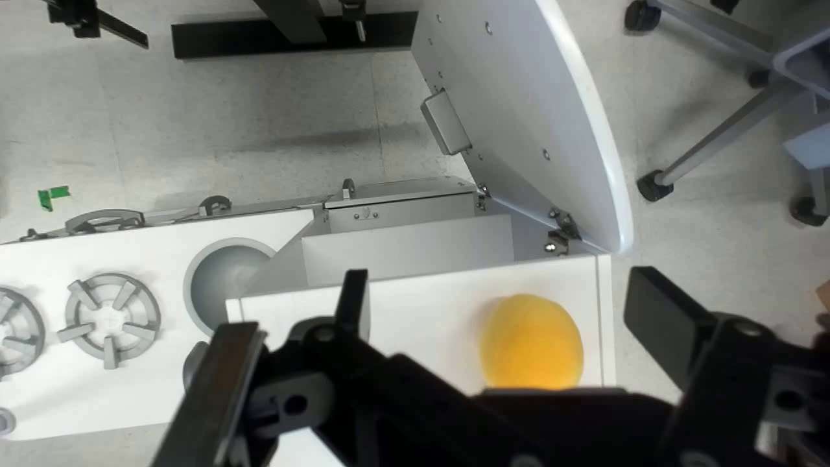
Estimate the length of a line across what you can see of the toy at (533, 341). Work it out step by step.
Physical size ≈ 6.1 cm
Endpoints: (478, 341), (581, 341)
Size in the image = 581 - 478 = 103 px
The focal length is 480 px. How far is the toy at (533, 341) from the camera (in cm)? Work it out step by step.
Depth = focal length * physical size / size in the image = 480 * 6.1 / 103 = 28.4 cm
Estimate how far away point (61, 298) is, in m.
0.691
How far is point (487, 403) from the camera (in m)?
0.094
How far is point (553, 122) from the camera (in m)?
0.308
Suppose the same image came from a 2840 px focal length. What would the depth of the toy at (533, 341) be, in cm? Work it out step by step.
Depth = focal length * physical size / size in the image = 2840 * 6.1 / 103 = 168.2 cm
